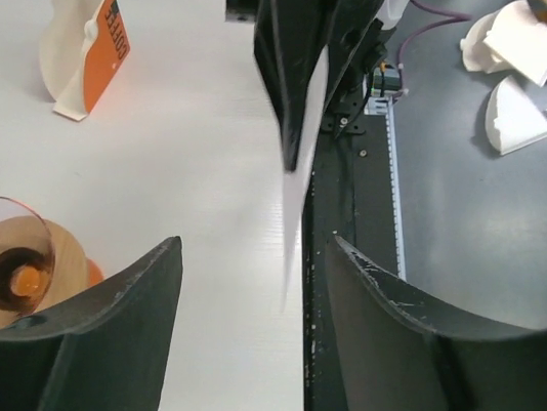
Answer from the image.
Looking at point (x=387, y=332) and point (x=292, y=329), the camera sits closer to point (x=387, y=332).
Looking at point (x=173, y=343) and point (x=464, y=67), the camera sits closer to point (x=173, y=343).
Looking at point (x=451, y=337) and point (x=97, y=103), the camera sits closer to point (x=451, y=337).
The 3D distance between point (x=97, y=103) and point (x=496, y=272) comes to 619 mm.
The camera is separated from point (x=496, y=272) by 569 mm.
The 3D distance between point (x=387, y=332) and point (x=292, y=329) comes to 454 mm.
